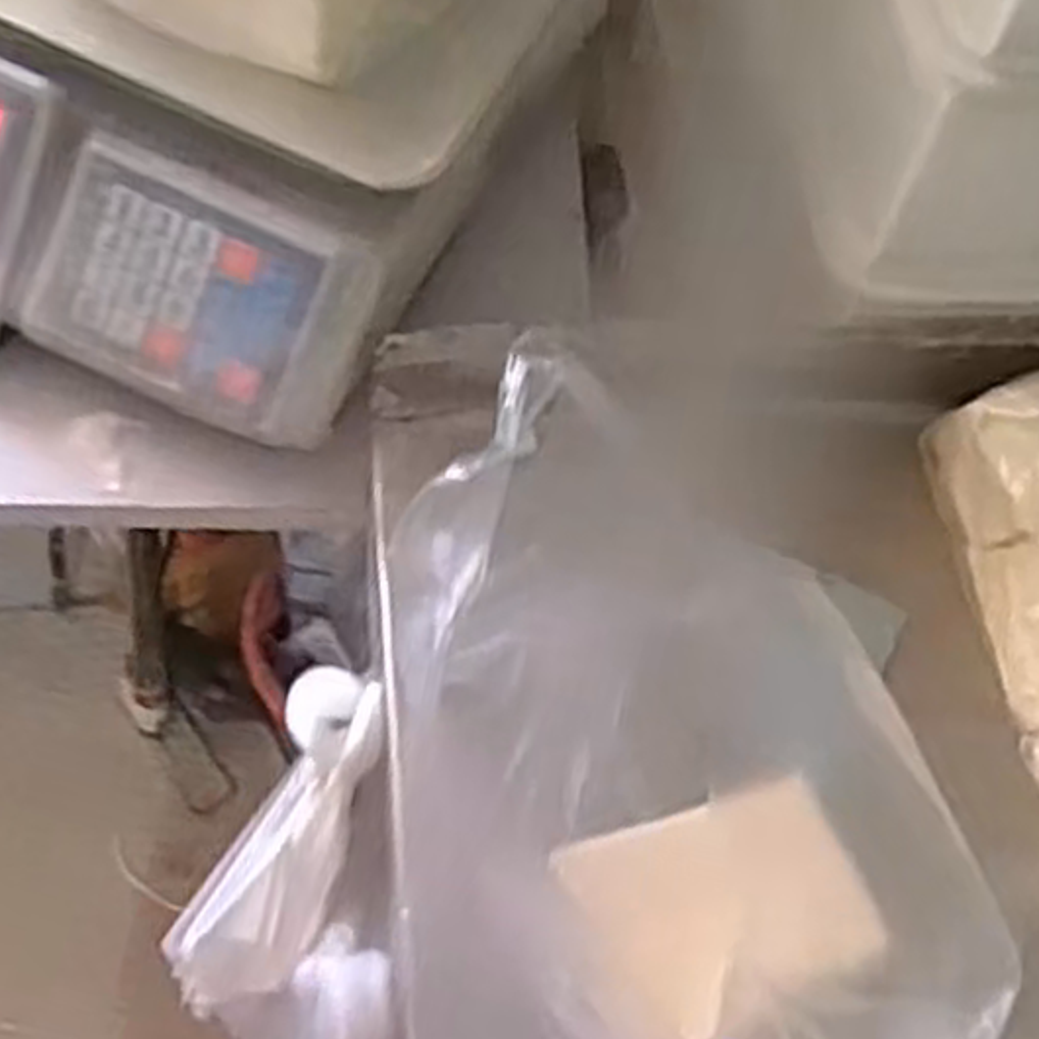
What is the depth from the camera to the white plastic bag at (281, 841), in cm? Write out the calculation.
Opposite edges: (373, 680), (199, 1019)
Actual size across the view: about 16.6 cm
Size in the image = sqrt((373 - 199)^2 + (1019 - 680)^2) = 381 px
Focal length: about 1460 px
Depth = focal length * actual size / size in the image = 1460 * 16.6 / 381 = 63.6 cm
